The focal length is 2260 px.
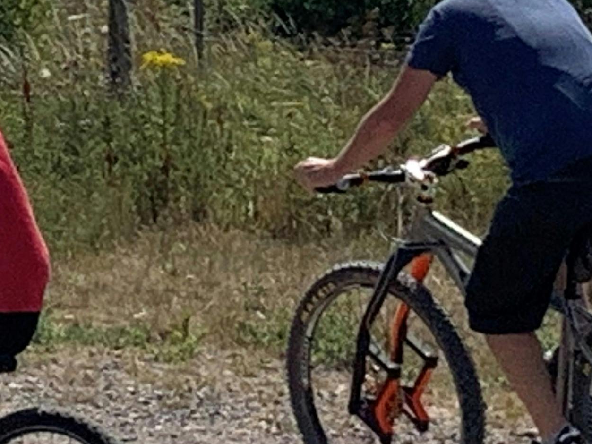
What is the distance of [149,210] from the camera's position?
13828 millimetres

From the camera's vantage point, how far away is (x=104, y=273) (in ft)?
40.6

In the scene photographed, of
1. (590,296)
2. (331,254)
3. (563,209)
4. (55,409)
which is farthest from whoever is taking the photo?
(331,254)

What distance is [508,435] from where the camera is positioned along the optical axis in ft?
28.7

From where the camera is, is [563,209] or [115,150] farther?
[115,150]

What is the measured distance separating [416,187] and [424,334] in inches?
19.7

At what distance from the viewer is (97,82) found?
14986mm

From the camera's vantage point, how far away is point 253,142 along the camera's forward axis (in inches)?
562

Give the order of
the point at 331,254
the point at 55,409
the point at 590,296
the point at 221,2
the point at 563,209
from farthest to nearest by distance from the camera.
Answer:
the point at 221,2 > the point at 331,254 > the point at 590,296 > the point at 563,209 > the point at 55,409

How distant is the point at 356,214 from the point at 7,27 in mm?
6315

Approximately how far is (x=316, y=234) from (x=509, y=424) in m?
4.83

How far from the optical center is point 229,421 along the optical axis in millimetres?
8995

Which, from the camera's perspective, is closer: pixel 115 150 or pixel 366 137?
pixel 366 137

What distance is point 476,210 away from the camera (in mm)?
13849

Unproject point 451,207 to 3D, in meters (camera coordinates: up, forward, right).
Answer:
(0.09, 13.98, 0.96)

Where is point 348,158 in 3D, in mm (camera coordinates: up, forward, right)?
(196, 6988, 162)

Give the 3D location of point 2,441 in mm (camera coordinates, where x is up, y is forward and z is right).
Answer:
(-531, 5445, -710)

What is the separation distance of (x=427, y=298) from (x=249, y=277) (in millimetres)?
4899

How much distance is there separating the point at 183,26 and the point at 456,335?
38.0ft

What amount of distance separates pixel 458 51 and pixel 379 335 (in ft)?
3.84

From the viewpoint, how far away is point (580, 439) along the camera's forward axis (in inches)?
266

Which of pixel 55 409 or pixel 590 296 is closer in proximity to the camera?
pixel 55 409

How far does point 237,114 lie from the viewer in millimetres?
14537
